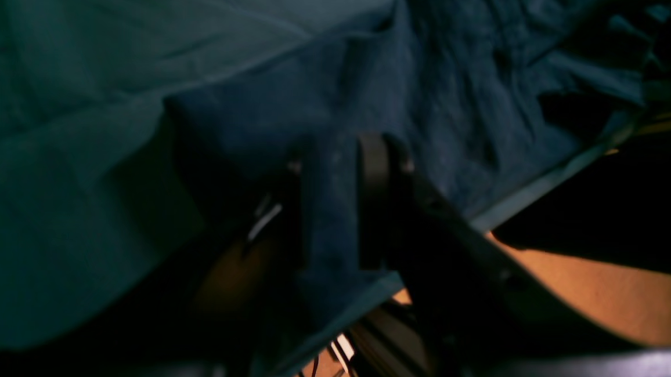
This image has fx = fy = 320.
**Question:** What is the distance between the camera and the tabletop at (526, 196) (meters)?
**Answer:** 0.219 meters

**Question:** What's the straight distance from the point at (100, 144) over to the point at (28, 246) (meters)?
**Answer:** 0.055 meters

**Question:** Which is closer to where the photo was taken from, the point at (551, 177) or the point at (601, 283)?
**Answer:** The point at (551, 177)

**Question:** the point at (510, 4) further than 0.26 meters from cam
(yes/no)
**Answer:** No

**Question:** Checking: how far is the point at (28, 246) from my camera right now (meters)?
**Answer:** 0.147 meters

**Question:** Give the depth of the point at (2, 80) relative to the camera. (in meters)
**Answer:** 0.146 meters

